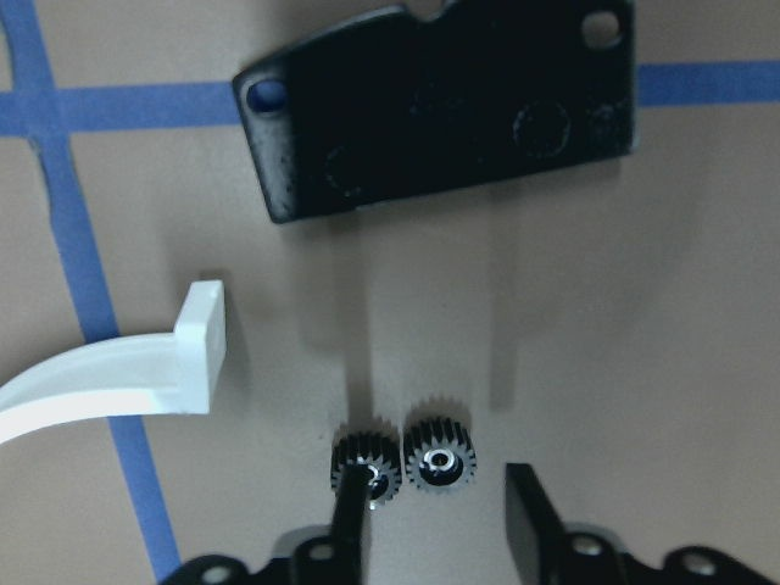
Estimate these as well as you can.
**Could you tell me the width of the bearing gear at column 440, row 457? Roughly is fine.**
2cm

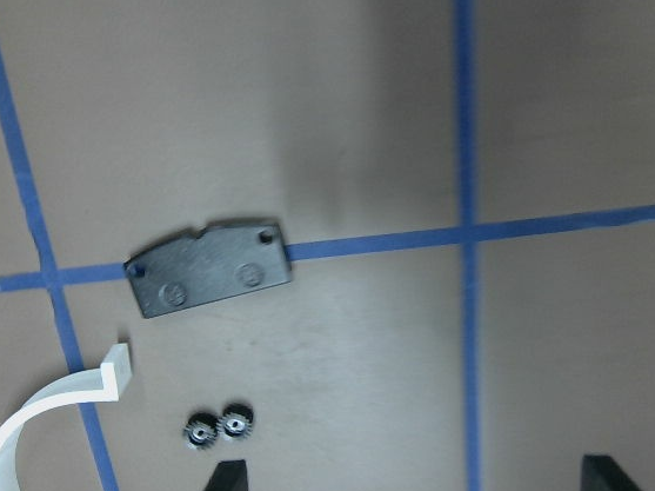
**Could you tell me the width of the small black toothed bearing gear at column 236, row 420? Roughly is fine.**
2cm

